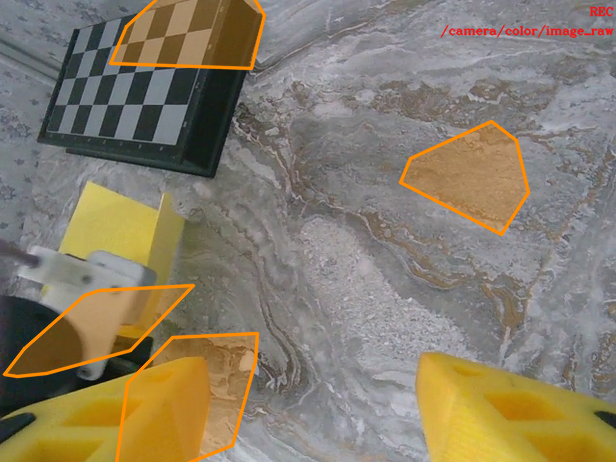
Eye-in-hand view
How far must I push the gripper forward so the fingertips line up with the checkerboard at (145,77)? 37.9 cm.
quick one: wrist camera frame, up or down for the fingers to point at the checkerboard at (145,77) Up.
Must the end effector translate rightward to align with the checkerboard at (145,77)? No.
